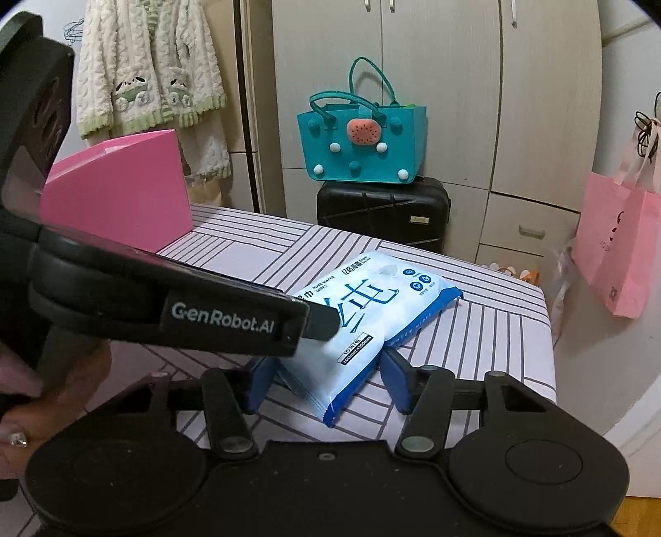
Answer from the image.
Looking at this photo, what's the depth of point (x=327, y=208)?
812 mm
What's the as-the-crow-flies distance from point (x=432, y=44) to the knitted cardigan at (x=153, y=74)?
879 mm
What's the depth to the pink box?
216 mm
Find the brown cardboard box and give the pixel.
brown cardboard box not found
